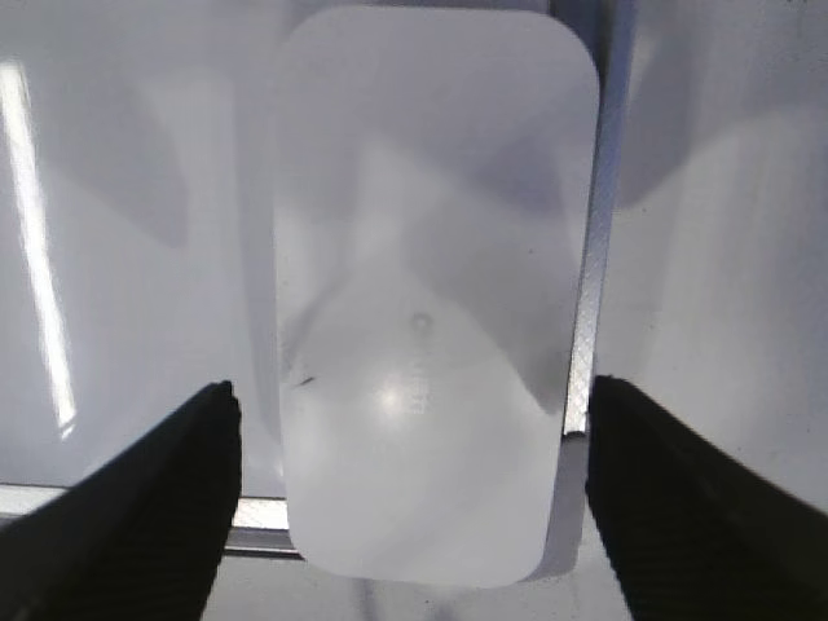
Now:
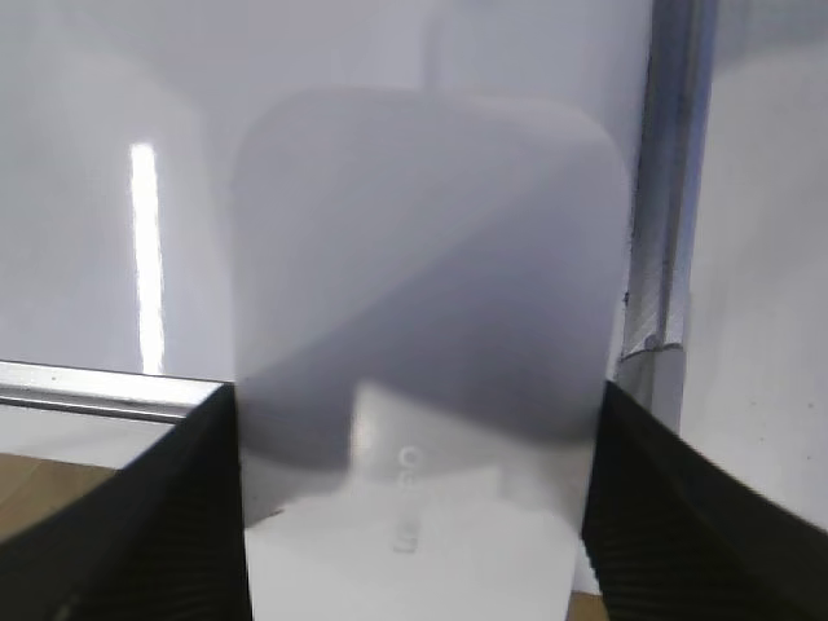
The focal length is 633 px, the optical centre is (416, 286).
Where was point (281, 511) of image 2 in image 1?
moved
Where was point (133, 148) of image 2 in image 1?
out of view
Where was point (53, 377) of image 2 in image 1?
out of view
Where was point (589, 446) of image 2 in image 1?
on the gripper
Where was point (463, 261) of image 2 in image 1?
out of view
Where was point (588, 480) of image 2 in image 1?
on the gripper
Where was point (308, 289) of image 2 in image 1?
out of view
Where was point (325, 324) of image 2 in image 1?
out of view
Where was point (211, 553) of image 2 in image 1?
on the gripper
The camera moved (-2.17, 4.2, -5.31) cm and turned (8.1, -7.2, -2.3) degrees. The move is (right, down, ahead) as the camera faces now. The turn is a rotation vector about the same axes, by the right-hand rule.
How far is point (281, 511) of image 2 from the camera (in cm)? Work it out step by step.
Same point in image 1: it moved, so can't triangulate
Depth by eye ≈ 11.2 cm
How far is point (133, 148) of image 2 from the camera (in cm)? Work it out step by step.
Same point in image 1: out of view, so can't triangulate
Depth by eye ≈ 23.9 cm
